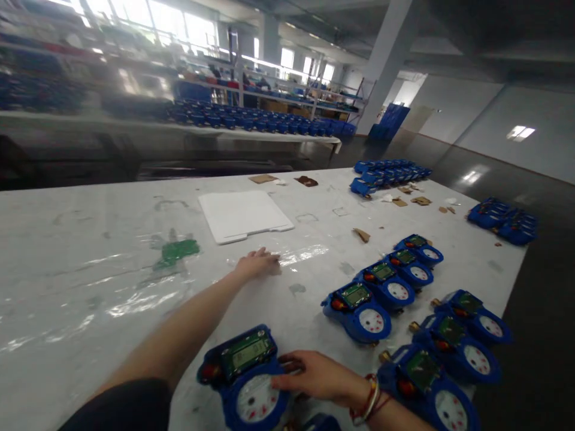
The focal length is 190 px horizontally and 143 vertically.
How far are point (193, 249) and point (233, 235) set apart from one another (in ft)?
0.376

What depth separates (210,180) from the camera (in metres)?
0.984

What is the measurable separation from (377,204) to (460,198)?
2.841 ft

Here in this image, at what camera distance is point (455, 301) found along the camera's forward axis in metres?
0.396

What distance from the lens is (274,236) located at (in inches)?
26.15

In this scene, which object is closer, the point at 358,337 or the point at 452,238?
the point at 358,337

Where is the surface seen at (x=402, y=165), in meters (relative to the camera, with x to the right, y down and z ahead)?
(0.925, -0.540, 1.334)

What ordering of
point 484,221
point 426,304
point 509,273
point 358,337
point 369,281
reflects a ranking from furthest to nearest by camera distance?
point 484,221 > point 509,273 > point 426,304 > point 369,281 > point 358,337

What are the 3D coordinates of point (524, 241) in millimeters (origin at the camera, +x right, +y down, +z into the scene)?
(1287, 194, 760)

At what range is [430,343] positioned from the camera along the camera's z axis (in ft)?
1.060

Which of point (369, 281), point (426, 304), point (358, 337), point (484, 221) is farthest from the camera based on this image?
point (484, 221)

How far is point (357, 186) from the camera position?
3.186 ft

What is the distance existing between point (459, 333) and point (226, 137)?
199.5cm

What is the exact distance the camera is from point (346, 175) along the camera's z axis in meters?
1.245

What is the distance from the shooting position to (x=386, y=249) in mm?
677

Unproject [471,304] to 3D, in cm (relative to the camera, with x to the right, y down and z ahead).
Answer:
(46.1, 30.3, 38.1)

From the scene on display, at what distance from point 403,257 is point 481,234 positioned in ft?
2.691

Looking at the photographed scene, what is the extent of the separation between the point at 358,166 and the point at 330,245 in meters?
0.945

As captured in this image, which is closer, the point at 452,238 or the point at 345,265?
the point at 345,265

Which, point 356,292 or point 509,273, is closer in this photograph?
point 356,292

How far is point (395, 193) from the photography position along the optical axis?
3.475 ft

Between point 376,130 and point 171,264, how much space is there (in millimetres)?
8984

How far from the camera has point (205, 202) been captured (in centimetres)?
79.8
